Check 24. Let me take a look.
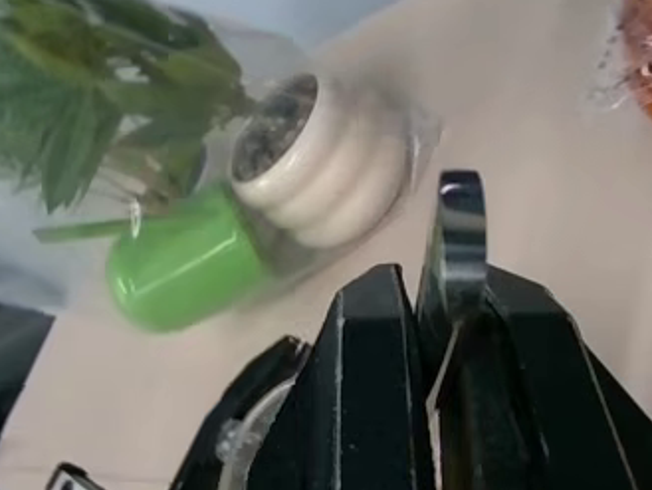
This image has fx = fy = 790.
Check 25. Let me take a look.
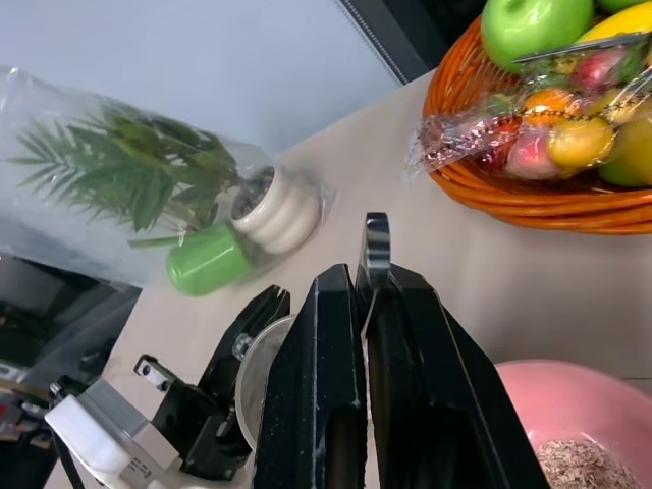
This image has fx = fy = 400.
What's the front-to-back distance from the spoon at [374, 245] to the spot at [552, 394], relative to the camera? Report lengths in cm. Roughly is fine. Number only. 13
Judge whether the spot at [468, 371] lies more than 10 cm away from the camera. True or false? false
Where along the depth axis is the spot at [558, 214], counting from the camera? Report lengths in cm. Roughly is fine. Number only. 21
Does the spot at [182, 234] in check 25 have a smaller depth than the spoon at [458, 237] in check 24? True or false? false
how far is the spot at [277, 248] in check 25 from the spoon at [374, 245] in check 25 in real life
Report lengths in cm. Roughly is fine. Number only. 40
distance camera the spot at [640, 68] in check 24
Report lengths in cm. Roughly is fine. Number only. 26
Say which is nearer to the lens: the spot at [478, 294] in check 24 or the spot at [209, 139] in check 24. spot at [478, 294] in check 24
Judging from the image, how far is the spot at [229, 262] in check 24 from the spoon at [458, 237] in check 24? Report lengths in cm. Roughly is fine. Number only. 38
